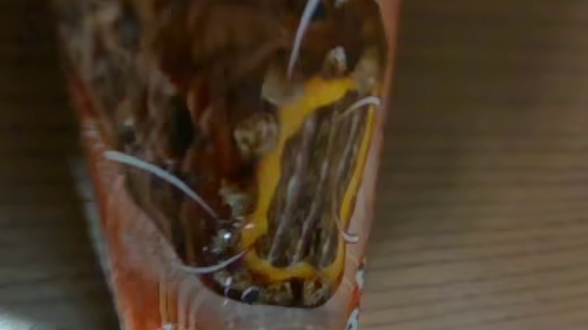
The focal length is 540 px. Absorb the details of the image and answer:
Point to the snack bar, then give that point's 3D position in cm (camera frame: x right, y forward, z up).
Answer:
(249, 226), at (-0.5, 6.2, -0.7)

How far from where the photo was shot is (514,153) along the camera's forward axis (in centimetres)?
11.3

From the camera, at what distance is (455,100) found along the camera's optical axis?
0.332 feet

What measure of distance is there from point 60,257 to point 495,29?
0.082m

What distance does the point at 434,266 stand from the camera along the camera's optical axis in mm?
118

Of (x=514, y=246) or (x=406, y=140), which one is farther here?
(x=514, y=246)

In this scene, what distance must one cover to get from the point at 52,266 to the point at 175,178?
0.037m

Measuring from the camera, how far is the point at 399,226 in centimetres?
10.9

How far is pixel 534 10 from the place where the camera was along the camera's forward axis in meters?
0.100

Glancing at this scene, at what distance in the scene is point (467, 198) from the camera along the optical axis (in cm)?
11.3

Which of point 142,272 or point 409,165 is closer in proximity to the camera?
point 142,272

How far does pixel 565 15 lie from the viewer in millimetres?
103

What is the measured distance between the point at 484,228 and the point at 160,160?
0.083m

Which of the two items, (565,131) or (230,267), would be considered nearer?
(230,267)

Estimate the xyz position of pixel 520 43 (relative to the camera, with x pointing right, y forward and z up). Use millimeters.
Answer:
(39, 102, 21)

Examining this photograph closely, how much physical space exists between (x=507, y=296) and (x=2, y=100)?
11.9 cm

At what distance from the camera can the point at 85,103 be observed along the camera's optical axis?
0.192ft

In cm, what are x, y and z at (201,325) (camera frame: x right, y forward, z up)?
(-1.2, 6.8, -2.1)
